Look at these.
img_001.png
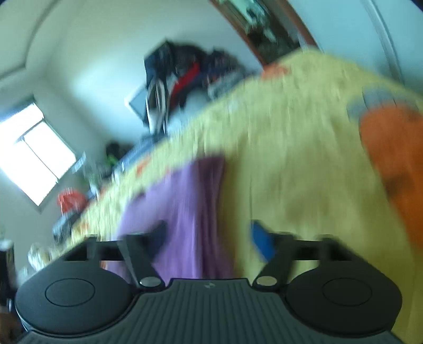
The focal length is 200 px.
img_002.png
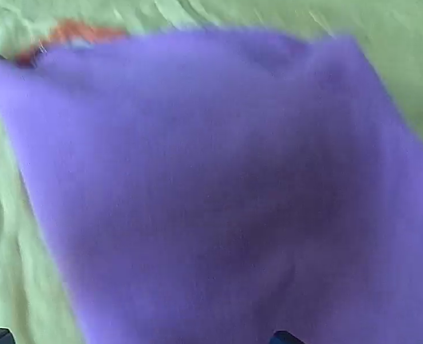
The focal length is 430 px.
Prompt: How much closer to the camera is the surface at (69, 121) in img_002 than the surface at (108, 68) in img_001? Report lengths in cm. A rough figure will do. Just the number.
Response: 197

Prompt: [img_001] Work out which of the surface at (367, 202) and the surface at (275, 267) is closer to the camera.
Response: surface at (275, 267)

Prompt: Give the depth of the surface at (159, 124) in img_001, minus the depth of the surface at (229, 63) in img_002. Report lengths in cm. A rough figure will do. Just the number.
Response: 183

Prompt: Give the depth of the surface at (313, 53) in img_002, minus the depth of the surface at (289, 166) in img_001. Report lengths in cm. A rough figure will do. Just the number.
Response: 9

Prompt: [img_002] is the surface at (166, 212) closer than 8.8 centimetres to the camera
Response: Nope

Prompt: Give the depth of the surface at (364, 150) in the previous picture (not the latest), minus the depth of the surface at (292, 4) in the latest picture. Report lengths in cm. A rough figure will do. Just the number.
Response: -24

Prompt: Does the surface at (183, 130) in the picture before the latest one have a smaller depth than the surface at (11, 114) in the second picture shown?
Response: Nope

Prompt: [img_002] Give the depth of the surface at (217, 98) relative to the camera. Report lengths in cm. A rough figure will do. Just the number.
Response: 26

